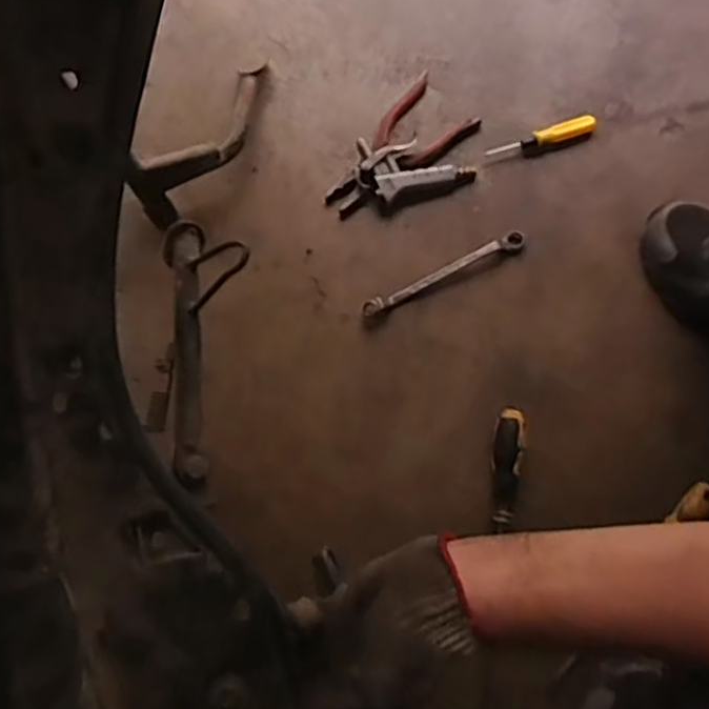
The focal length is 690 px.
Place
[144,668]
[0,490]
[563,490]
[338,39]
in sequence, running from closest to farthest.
[0,490]
[144,668]
[563,490]
[338,39]

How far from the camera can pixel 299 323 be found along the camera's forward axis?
751mm

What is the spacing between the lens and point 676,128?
78.9 cm

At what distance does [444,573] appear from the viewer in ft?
1.21

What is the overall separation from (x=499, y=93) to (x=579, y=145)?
11.3cm

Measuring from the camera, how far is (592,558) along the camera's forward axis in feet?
1.25

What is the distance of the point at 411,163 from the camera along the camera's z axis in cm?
77.4

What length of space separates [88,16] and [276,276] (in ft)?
1.40

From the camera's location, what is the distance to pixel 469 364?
0.73m

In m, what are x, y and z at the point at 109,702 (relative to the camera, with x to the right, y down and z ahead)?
(-0.132, 0.188, 0.373)

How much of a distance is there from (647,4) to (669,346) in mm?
426

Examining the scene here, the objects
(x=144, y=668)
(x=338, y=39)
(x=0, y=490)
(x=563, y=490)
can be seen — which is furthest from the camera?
(x=338, y=39)

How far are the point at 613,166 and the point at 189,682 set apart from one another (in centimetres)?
68.2

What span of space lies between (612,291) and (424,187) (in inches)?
9.31

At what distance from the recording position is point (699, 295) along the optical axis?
0.69m

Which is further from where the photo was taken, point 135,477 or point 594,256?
point 594,256

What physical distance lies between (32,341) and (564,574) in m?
0.32

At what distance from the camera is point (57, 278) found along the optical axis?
36.6 centimetres

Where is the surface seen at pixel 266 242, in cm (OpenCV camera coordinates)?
(-9.8, -12.5, 77.0)

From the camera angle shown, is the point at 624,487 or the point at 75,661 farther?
the point at 624,487

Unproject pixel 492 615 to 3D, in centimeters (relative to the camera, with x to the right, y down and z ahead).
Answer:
(7.4, 14.0, 36.5)

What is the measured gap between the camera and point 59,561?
1.252ft

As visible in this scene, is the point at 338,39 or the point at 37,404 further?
the point at 338,39
